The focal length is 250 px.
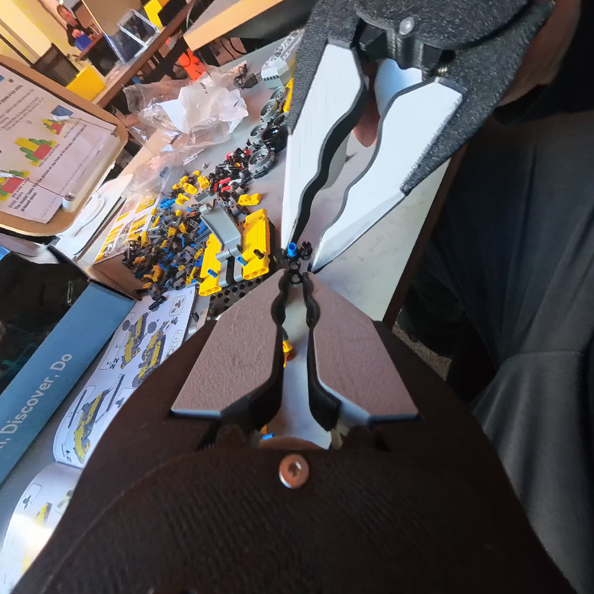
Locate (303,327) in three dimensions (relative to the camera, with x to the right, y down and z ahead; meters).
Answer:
(0.006, 0.024, 0.198)

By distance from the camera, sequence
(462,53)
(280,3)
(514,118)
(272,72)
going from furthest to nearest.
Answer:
(280,3) → (272,72) → (514,118) → (462,53)

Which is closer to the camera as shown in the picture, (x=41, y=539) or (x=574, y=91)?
(x=574, y=91)

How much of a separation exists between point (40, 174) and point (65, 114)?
162 millimetres

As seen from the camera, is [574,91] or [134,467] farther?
[574,91]

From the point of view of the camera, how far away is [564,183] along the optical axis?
20.7 cm

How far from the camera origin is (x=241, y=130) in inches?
16.71

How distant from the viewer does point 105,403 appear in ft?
0.789

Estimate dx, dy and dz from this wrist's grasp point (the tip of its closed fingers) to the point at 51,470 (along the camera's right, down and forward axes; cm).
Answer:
(-23.1, 17.8, 8.3)

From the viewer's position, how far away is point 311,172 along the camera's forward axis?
0.132 meters

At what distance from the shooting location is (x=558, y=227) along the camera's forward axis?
20.7 cm

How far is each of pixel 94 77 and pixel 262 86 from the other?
176.9 cm

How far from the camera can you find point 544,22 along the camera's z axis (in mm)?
90

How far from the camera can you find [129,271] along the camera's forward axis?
374 millimetres

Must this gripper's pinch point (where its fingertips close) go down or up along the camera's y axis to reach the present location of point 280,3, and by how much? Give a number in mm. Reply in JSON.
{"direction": "up", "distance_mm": 594}

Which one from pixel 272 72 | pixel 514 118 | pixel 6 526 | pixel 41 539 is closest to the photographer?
pixel 514 118

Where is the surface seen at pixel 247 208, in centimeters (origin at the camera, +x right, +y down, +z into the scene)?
(-6.0, -10.8, 30.5)

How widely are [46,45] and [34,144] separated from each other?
21.987ft

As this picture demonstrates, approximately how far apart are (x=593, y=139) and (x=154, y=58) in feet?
7.535

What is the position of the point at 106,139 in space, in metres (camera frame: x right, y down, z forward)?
(-0.385, -0.317, 0.503)

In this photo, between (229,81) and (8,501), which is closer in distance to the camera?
(8,501)

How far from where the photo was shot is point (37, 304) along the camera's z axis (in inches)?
12.14

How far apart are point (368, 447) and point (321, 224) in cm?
21.1

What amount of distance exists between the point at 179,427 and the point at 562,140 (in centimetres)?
33.3

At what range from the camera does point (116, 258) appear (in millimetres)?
414

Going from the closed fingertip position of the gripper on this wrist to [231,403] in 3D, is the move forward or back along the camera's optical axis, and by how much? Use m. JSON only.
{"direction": "back", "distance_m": 0.086}

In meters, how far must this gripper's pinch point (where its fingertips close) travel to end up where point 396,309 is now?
0.083
